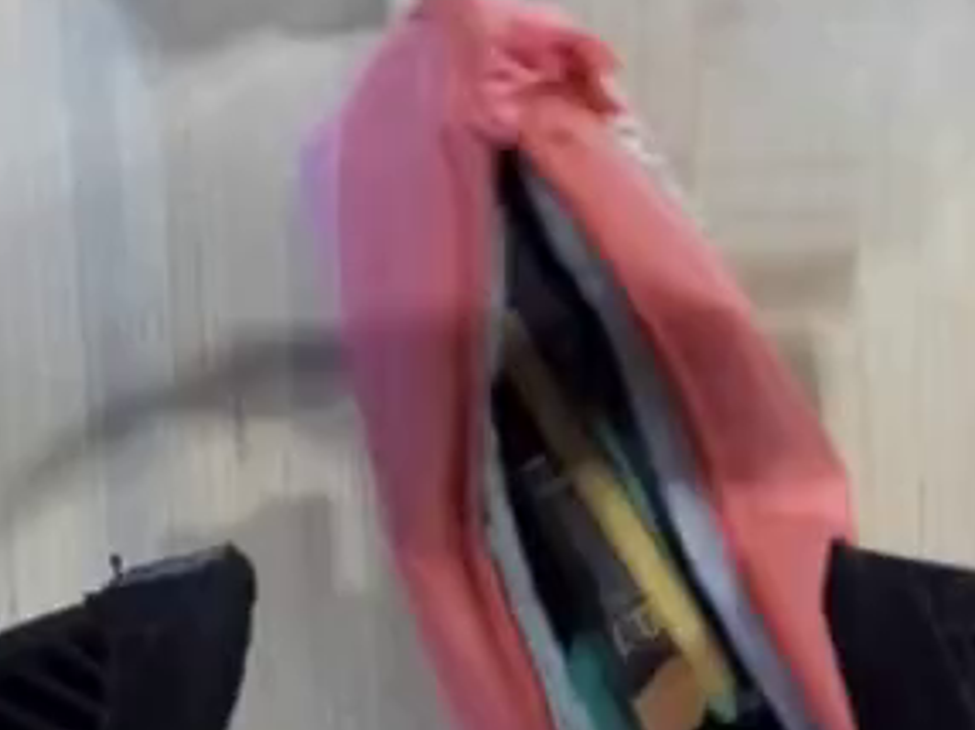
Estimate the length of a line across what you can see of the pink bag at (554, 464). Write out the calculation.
Physical span ≈ 9.4 cm
Edge pixels: (389, 537), (782, 364)
Apparent span = sqrt((782 - 389)^2 + (537 - 364)^2) = 429 px
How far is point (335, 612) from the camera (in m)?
0.34
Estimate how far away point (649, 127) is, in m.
0.33
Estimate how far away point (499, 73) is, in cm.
23.3
